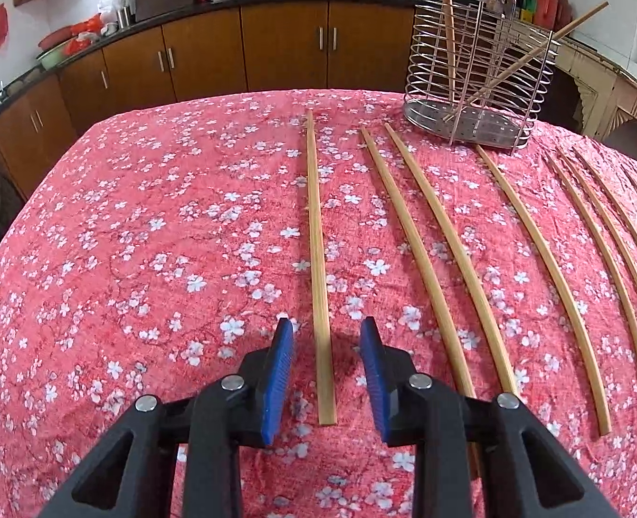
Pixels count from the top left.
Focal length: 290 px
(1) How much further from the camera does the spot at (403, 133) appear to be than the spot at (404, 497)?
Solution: Roughly 15.6 centimetres.
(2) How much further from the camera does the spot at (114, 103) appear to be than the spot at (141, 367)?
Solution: Roughly 97.3 centimetres.
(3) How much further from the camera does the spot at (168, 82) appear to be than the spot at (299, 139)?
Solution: Roughly 83.7 centimetres.
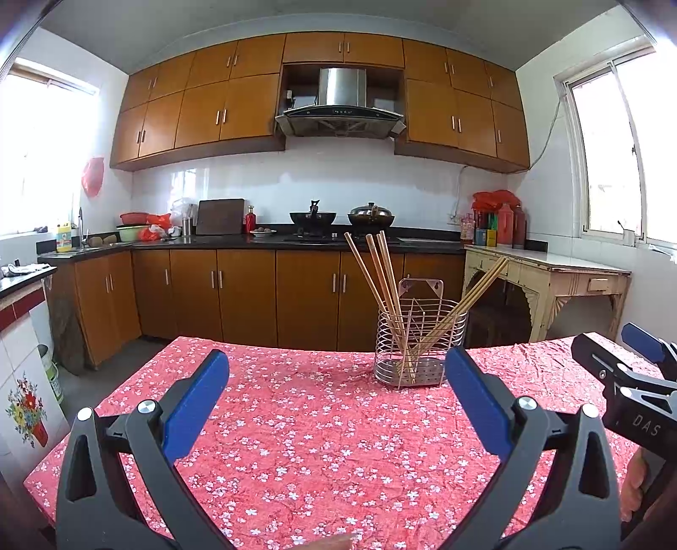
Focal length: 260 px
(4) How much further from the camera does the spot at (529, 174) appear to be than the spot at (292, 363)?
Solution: Roughly 112.2 centimetres.
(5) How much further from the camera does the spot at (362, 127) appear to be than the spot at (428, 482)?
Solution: Roughly 141.6 centimetres.
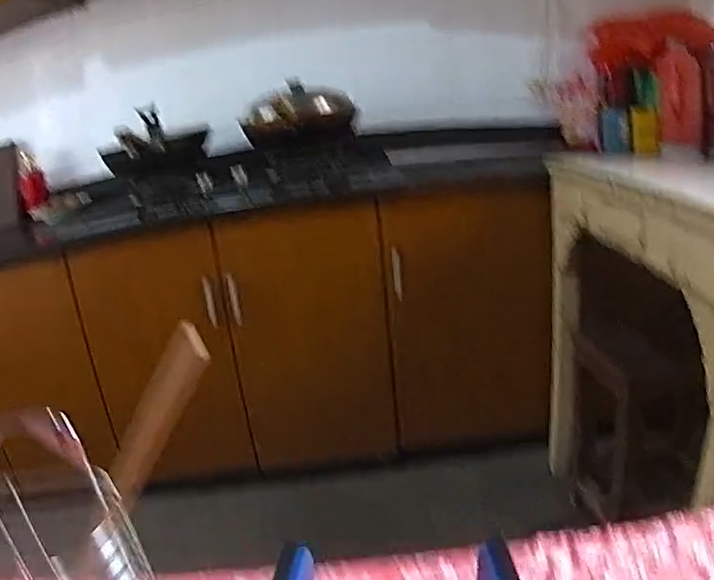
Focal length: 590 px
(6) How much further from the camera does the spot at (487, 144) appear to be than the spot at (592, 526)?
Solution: Roughly 60.9 centimetres.
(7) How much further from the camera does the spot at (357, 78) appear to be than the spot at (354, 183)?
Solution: Roughly 39.2 centimetres.
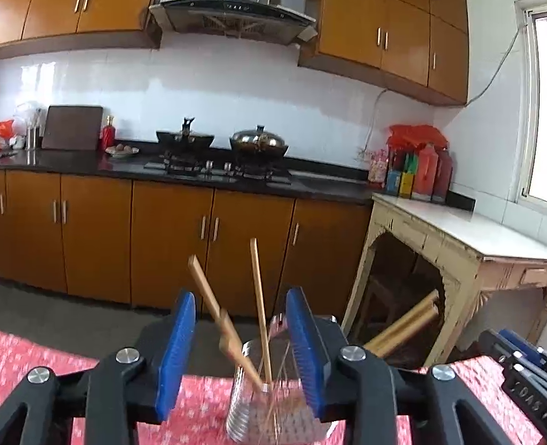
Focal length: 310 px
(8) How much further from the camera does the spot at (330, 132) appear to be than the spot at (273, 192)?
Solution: Roughly 51.8 centimetres.
